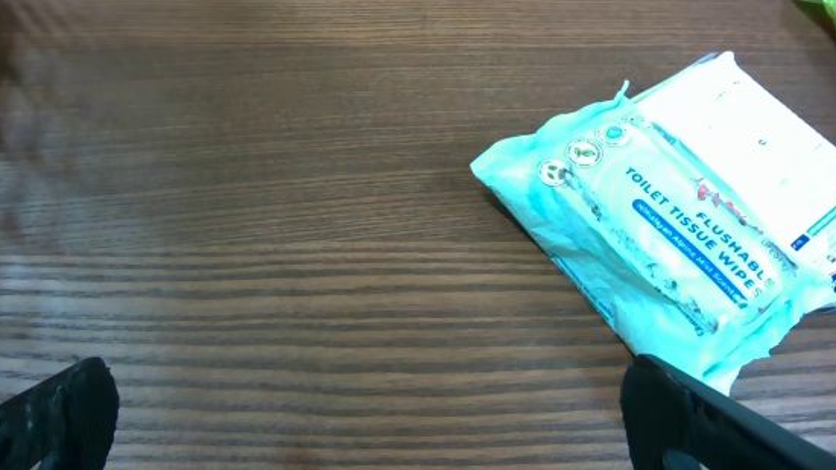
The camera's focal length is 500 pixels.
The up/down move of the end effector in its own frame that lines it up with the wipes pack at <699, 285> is 29 millimeters down.
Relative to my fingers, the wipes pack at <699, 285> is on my right.
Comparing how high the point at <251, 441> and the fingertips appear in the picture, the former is lower.
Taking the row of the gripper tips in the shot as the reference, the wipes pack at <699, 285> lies above it.
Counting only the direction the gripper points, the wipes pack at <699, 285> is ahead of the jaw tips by 74 millimeters.
